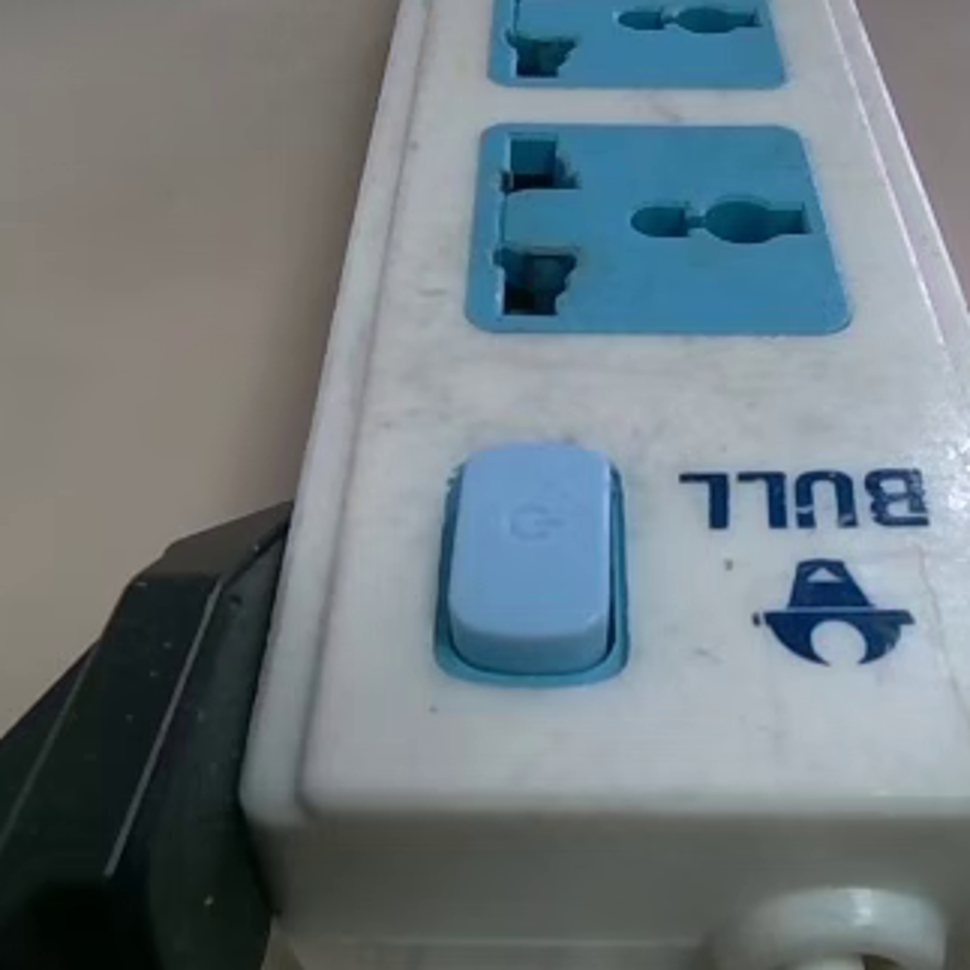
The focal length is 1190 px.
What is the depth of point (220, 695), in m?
0.072
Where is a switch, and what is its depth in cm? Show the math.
Pixel: (536, 563)
Edge pixels: (451, 558), (611, 558)
Size in the image = 611 − 451 = 160 px
Real size ≈ 1.1 cm
Distance from the camera = focal length × real size ÷ size in the image = 1190 × 1.1 ÷ 160 = 8.2 cm
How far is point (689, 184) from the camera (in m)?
0.115
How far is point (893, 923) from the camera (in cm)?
7.6
